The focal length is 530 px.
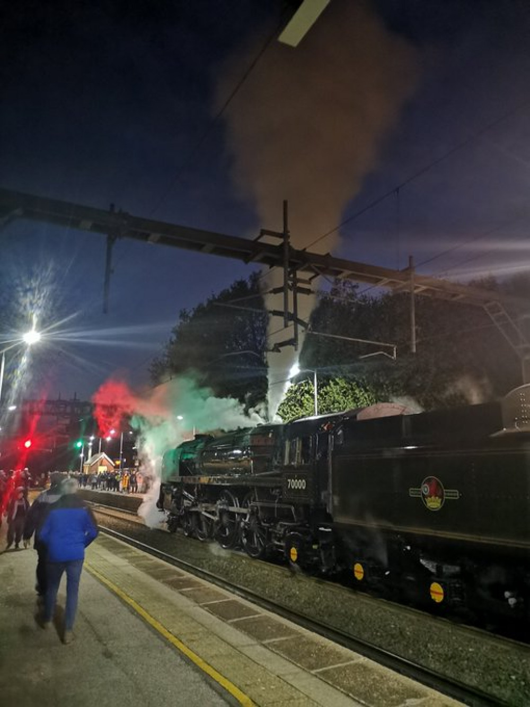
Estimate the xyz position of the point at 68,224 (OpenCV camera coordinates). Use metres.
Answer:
(-3.16, -2.06, 8.57)

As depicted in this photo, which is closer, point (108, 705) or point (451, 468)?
point (108, 705)

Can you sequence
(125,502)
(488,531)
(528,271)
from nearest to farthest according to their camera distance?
(488,531) < (528,271) < (125,502)

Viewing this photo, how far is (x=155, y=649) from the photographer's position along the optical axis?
18.0ft

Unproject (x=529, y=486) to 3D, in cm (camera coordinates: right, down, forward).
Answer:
(322, 161, 650)

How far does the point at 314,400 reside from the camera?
2625 centimetres

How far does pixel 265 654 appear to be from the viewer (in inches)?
218

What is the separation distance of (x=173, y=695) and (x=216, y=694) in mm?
355

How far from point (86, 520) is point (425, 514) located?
192 inches

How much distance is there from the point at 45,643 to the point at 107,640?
0.63 meters

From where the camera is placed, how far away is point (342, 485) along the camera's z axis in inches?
396

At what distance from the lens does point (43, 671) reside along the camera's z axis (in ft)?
15.8

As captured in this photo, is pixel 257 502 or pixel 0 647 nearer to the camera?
pixel 0 647

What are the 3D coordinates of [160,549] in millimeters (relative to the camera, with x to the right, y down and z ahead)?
(-2838, 5329, 14570)

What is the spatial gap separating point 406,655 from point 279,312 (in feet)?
18.6

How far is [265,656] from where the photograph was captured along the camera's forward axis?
5477 mm

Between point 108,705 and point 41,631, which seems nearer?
point 108,705

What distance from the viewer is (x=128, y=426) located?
6538 centimetres

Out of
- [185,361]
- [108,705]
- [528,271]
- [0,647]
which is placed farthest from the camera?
[185,361]

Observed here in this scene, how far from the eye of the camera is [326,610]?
815 centimetres

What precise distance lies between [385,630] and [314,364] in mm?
22343

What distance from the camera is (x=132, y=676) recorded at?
187 inches

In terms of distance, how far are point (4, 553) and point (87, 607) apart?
5700 mm
